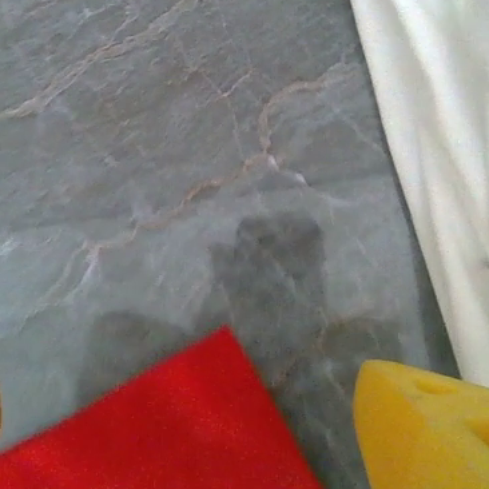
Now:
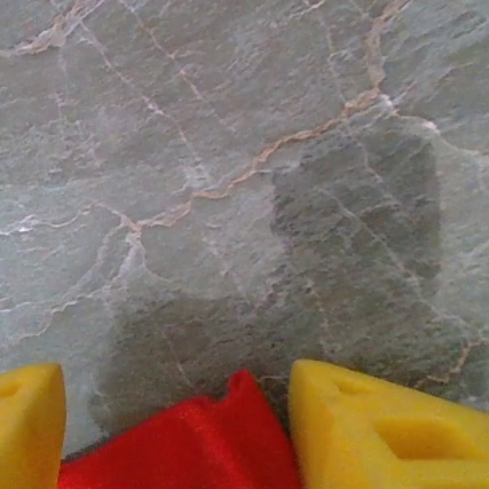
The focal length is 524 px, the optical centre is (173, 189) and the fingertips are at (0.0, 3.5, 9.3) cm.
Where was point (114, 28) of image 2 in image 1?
[81, 102]
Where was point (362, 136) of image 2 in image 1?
[256, 184]
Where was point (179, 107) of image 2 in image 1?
[129, 161]
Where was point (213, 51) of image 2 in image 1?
[154, 122]
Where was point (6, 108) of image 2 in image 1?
out of view
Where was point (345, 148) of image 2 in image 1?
[245, 192]
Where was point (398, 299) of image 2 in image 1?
[281, 296]
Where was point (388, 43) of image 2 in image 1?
[272, 122]
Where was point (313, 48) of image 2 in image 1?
[223, 123]
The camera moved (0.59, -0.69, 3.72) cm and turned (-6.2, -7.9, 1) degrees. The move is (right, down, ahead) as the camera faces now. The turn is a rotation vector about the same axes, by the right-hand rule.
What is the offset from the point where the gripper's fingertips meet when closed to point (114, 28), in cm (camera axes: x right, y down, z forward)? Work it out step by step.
Same point in image 1: (81, 102)
Lens distortion: small
With the camera's turn undone = (81, 102) rotated by (6.2, 7.9, -1) degrees = (151, 45)
Shift in x = 151 - 114 = 37 px
Pixels from centre = 151 - 173 = -22 px
Depth = (focal length * move right - pixels from centre * move ahead) / shift = (524 * 0.59 - (-22) * 3.72) / 37 = (309.16 - (-81.84)) / 37 = 391 / 37 = 10.6 cm
Right of the camera = (x - centre x) * depth / focal length = (114 - 173) * 10.6 / 524 = -1.2 cm
Down from the camera = (y - centre y) * depth / focal length = (28 - 189) * 10.6 / 524 = -3.3 cm
Offset = (right, down, depth) - fingertips = (-1.2, -3.3, 10.6) - (0.0, 3.5, 9.3) = (-1.2, -6.8, 1.3) cm
Between the fingers? no
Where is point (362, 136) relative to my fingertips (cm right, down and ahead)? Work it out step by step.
Same point in image 1: (256, 184)
Lens distortion: small
With the camera's turn undone = (256, 184) rotated by (6.2, 7.9, -1) degrees = (333, 124)
Shift in x = 333 - 362 = -29 px
Pixels from centre = 333 - 173 = 160 px
Depth = (focal length * move right - pixels from centre * move ahead) / shift = (524 * 0.59 - 160 * 3.72) / (-29) = (309.16 - 595.2) / (-29) = -286.04 / (-29) = 9.9 cm
Right of the camera = (x - centre x) * depth / focal length = (362 - 173) * 9.9 / 524 = 3.6 cm
Down from the camera = (y - centre y) * depth / focal length = (136 - 189) * 9.9 / 524 = -1.0 cm
Offset = (right, down, depth) - fingertips = (3.6, -1.0, 9.9) - (0.0, 3.5, 9.3) = (3.6, -4.5, 0.6) cm
Between the fingers? no
